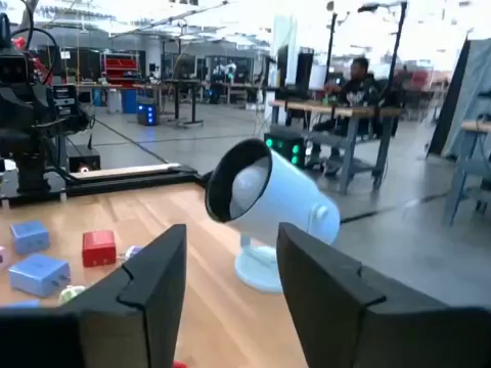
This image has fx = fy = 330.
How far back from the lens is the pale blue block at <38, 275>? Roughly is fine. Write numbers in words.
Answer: Thirty-nine centimetres
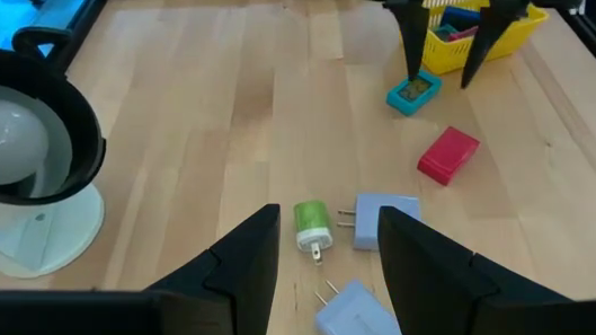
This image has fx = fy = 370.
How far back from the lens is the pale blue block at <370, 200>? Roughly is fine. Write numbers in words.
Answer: Thirty-three centimetres
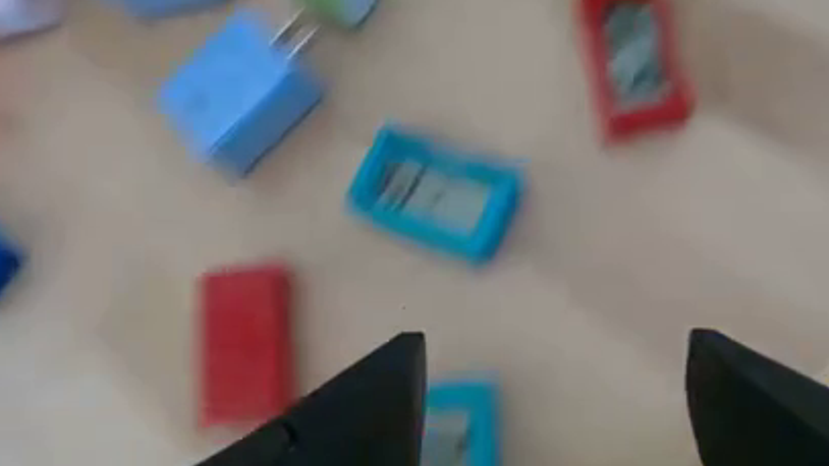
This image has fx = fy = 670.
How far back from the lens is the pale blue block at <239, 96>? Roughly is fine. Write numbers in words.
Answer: Twenty-eight centimetres
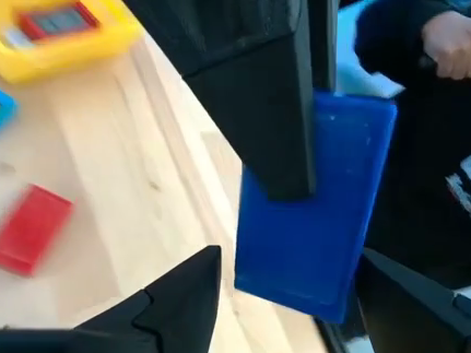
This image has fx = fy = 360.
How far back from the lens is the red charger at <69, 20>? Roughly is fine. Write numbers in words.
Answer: Thirty-two centimetres
